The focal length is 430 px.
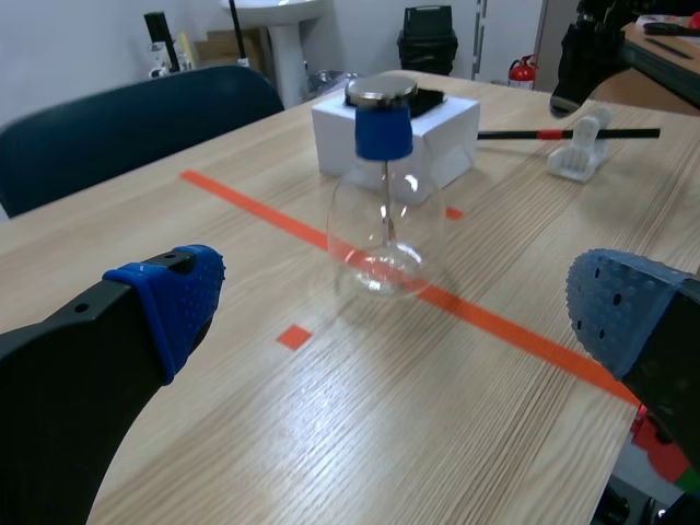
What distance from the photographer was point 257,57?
243.8 centimetres

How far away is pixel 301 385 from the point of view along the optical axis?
28.4 cm

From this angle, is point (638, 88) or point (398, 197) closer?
point (398, 197)

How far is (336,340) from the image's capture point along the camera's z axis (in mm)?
313

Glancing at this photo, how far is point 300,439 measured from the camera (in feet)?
0.83

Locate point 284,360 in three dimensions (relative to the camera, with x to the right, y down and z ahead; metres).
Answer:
(-0.048, 0.063, 0.302)

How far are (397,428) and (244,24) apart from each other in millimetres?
2429

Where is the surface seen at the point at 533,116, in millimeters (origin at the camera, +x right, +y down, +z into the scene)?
(270, -232, 644)

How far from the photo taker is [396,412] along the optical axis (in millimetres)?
264

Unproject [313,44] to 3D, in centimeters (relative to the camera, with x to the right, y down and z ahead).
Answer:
(-24.2, -135.4, 255.9)

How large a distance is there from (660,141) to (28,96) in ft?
5.04

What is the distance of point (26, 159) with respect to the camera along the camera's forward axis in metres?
0.52

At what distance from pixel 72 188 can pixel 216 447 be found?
18.70 inches

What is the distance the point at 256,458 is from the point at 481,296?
0.20 meters

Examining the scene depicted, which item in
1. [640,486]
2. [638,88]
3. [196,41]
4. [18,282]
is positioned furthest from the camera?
[196,41]

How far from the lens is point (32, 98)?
1.24 metres

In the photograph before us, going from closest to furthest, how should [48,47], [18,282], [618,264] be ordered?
[618,264] → [18,282] → [48,47]

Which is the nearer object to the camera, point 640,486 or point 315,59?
point 640,486

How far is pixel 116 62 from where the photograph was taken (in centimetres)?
161.9

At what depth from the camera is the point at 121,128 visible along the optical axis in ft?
2.01

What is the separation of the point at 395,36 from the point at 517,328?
263.7 centimetres

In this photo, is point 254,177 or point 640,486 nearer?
point 640,486

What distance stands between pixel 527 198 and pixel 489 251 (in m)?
0.11
